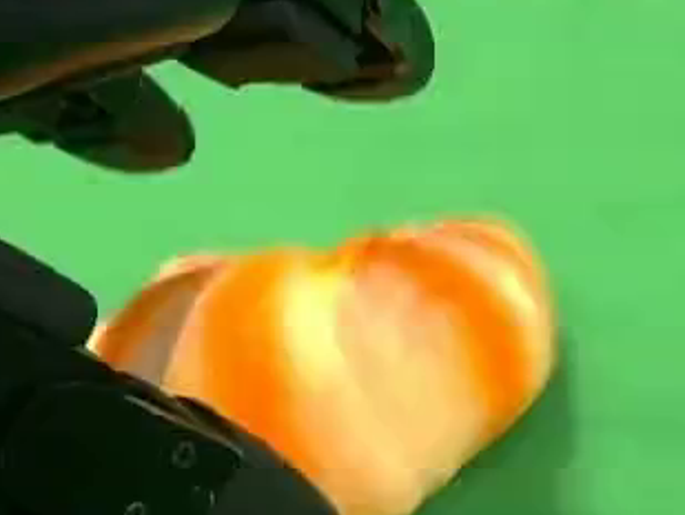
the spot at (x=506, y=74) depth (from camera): 359 mm.
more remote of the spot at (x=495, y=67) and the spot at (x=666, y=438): The spot at (x=495, y=67).
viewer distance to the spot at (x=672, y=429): 183 mm.
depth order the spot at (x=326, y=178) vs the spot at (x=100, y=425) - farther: The spot at (x=326, y=178).
